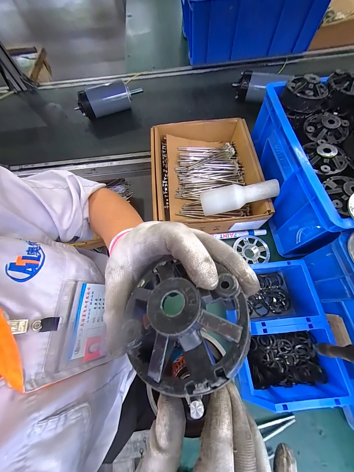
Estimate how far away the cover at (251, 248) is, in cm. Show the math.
Edges: (233, 248), (268, 248)
Actual size ≈ 8.2 cm
Size in the image = 268 - 233 = 35 px
Focal length ≈ 180 px
Distance = focal length * actual size / size in the image = 180 * 8.2 / 35 = 42.2 cm
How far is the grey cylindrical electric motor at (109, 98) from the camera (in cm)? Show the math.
Edges: (74, 109), (143, 90)
Actual size ≈ 24.6 cm
Size in the image = sqrt((143 - 74)^2 + (109 - 90)^2) = 72 px
Distance = focal length * actual size / size in the image = 180 * 24.6 / 72 = 61.5 cm
